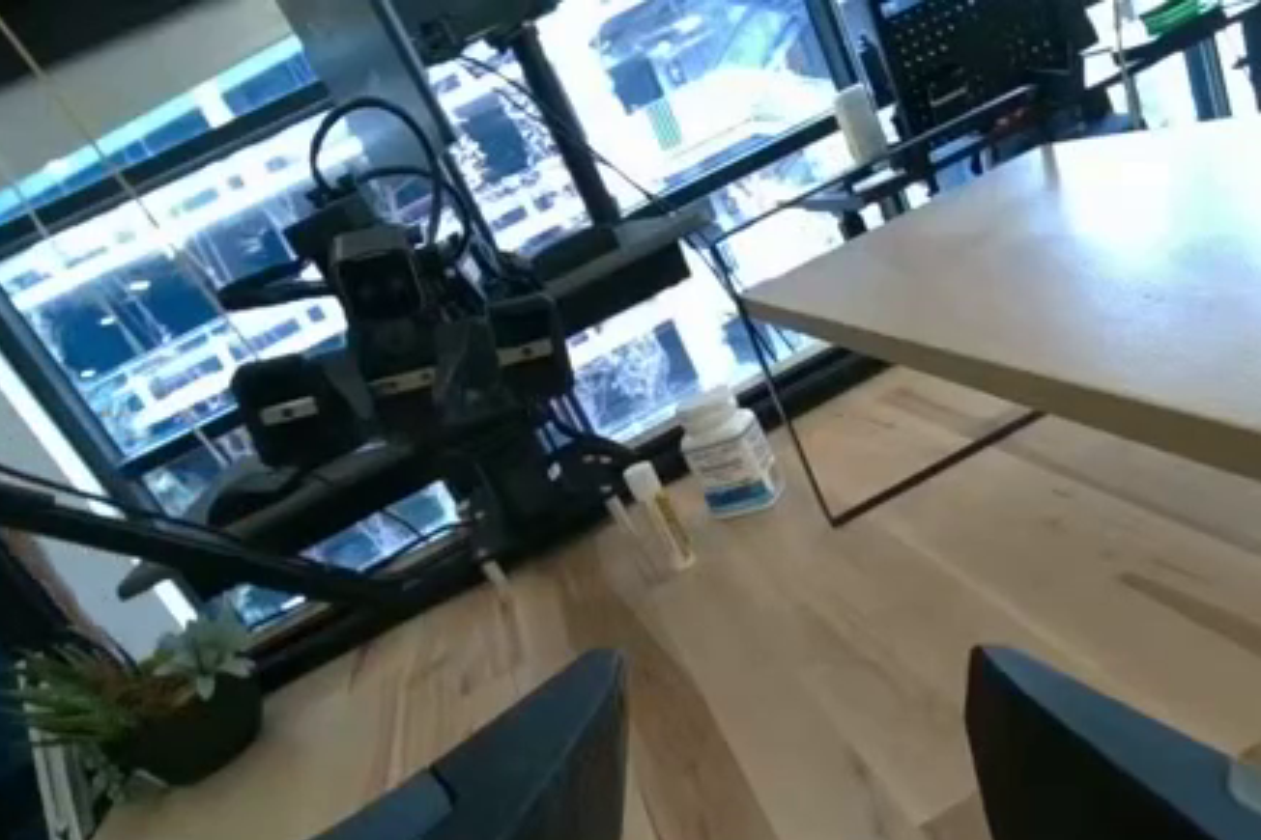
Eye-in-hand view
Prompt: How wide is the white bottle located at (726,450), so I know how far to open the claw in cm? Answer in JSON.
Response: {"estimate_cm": 5.4}

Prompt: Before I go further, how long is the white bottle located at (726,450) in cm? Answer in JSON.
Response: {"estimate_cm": 8.3}

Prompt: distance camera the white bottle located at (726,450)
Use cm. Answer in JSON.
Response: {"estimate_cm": 61.6}

